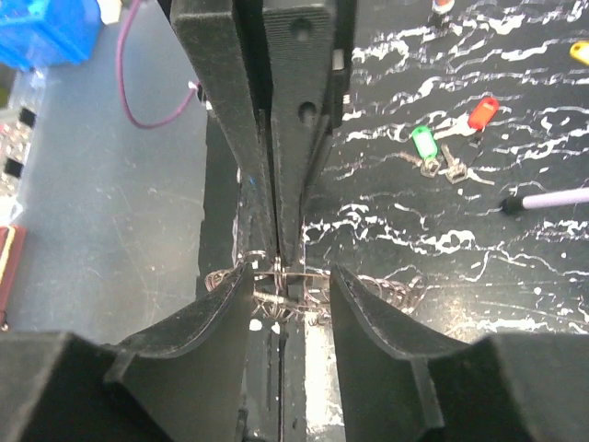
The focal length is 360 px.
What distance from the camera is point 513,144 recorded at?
17.23 inches

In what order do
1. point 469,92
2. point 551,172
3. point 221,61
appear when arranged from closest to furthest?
point 221,61, point 551,172, point 469,92

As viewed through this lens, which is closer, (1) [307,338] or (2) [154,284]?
(1) [307,338]

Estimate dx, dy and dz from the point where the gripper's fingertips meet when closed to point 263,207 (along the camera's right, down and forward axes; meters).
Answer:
(-0.013, -0.028, 0.018)

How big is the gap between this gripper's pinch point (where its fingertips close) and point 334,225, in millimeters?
322

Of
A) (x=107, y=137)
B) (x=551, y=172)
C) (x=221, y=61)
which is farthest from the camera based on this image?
(x=107, y=137)

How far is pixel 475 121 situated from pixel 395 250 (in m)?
0.196

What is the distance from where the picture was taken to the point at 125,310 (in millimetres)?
509

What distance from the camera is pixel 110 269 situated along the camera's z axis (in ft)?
1.765

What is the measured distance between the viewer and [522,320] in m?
0.378

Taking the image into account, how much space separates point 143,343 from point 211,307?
2.8 cm

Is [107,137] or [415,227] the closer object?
[415,227]

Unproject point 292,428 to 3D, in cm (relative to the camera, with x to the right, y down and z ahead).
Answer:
(-0.3, 23.2, 40.7)

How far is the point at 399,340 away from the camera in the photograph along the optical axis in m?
0.074

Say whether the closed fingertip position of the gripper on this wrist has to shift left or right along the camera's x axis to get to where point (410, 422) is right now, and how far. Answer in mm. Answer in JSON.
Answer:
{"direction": "right", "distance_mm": 20}

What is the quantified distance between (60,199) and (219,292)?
2.080ft

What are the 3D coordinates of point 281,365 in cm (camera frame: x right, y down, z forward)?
(-1.7, 16.9, 43.3)

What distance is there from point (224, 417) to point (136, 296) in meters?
0.475

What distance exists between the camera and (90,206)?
0.588 metres

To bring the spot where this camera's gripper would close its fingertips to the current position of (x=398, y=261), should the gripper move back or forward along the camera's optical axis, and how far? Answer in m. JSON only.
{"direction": "forward", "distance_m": 0.282}

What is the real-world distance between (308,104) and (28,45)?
800mm

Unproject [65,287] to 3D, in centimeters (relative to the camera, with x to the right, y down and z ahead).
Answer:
(-35.3, 9.7, 55.1)

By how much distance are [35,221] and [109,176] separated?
157mm

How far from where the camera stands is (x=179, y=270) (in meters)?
0.507

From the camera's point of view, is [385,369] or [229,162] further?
[229,162]

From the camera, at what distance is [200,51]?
0.413 feet

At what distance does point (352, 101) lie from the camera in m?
0.516
